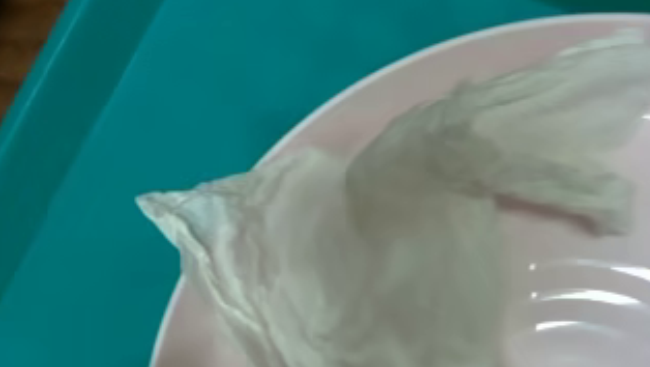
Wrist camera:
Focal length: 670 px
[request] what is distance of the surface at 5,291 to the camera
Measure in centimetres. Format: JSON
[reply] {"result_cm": 18}
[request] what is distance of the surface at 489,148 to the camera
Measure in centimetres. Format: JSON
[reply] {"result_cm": 14}
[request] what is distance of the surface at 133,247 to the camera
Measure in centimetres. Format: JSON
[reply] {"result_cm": 17}
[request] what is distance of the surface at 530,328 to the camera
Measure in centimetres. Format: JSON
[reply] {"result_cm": 15}
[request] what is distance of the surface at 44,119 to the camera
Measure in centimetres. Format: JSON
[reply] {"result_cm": 17}
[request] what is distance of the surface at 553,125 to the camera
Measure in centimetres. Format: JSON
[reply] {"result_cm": 14}
